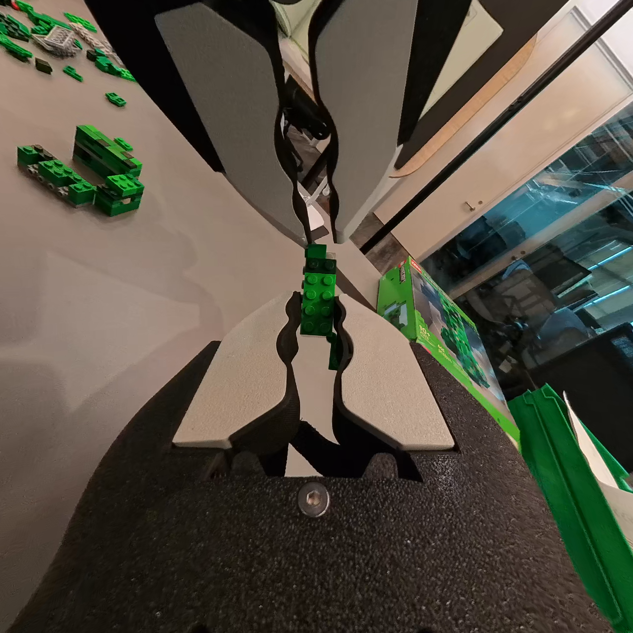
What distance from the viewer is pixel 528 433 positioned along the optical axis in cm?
37.9

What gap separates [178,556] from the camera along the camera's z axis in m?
0.043

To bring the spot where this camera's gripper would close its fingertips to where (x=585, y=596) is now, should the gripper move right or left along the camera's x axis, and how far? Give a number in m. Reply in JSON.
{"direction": "right", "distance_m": 0.043}

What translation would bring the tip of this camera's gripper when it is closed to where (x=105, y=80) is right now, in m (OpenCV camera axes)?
(-0.269, -0.291, 0.196)

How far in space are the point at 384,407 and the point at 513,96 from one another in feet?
13.005

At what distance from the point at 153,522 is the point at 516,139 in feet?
13.034

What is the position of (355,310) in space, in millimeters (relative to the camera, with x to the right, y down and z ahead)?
(16, -3, 111)

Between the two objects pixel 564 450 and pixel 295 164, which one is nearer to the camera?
pixel 295 164

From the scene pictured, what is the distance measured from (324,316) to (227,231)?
9.97 inches

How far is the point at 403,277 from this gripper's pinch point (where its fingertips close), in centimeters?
37.1

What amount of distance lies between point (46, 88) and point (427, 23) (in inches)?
15.57

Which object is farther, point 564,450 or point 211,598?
point 564,450

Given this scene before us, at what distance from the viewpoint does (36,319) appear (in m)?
0.163

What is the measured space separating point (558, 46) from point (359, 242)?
2.480 m

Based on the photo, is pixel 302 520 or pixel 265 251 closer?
pixel 302 520

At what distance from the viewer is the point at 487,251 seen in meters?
3.547

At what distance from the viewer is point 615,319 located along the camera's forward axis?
4.431 meters

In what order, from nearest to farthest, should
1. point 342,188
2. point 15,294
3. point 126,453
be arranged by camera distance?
1. point 126,453
2. point 342,188
3. point 15,294

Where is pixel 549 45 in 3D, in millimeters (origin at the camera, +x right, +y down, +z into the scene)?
(2140, -2489, 2444)

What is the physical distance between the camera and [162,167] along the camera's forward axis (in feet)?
1.040

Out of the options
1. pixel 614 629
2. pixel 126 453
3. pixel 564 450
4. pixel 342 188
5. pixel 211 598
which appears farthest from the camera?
pixel 564 450

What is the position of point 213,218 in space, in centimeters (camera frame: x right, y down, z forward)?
(-12.7, -12.0, 32.6)

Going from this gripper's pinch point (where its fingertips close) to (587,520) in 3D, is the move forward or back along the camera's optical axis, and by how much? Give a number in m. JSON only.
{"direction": "forward", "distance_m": 0.124}

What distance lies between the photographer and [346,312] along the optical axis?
0.110m

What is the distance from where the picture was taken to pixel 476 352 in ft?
1.495

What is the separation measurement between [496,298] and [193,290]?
3.303 meters

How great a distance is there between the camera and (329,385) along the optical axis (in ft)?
0.967
